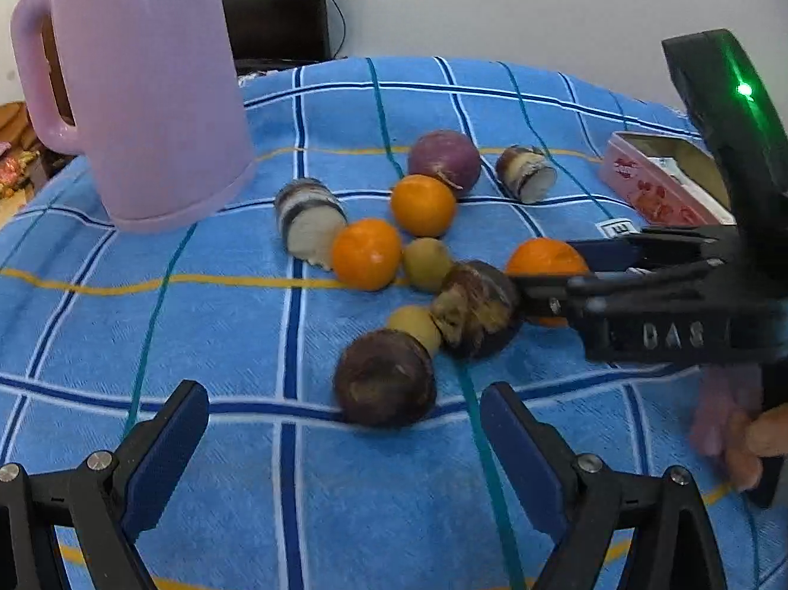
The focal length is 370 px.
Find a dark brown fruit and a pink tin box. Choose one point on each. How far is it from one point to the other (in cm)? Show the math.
Dark brown fruit: at (383, 384), depth ≈ 12.8 cm
Pink tin box: at (629, 170), depth ≈ 23.5 cm
Offset in the image plane ≈ 27.4 cm
Depth offset = 23.5 − 12.8 = 10.7 cm
Total distance = √(offset in the image plane² + depth offset²) = √(27.4² + 10.7²) = 29.4 cm
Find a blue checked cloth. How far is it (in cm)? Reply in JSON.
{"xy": [300, 529], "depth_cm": 10.8}
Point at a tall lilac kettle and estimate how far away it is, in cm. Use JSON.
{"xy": [132, 136], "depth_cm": 19.7}
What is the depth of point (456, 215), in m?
0.235
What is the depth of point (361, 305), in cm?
18.5
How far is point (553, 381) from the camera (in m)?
0.141
